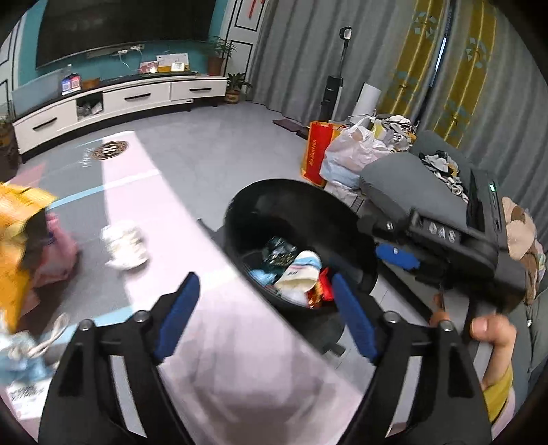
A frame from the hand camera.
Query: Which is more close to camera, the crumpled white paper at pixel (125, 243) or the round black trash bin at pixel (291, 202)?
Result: The crumpled white paper.
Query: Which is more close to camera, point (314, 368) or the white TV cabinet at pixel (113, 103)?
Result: Point (314, 368).
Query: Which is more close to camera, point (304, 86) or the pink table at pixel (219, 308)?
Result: The pink table at pixel (219, 308).
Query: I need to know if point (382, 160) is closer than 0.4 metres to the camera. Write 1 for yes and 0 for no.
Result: 0
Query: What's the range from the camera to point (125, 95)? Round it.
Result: 116 centimetres.
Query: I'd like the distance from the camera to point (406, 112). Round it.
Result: 126 centimetres.
